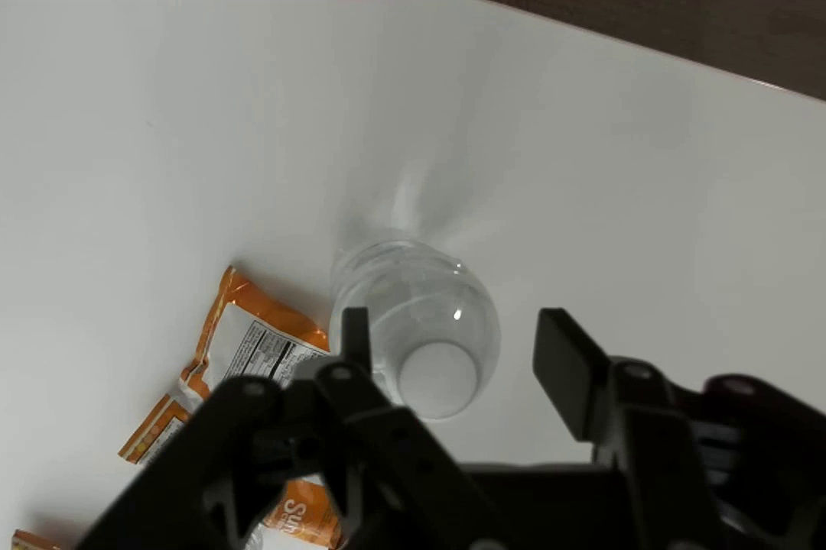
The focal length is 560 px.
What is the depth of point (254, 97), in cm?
33.3
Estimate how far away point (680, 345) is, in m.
0.368
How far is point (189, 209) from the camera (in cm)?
34.3
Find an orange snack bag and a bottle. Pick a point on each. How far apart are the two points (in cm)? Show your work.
Orange snack bag: pixel (167, 417), depth ≈ 35.2 cm
Bottle: pixel (460, 357), depth ≈ 16.8 cm
Difference across the image ≈ 16.1 cm
Depth difference = 35.2 - 16.8 = 18.4 cm
Straight-line distance = sqrt(difference across the image^2 + depth difference^2) = sqrt(16.1^2 + 18.4^2) = 24.4 cm
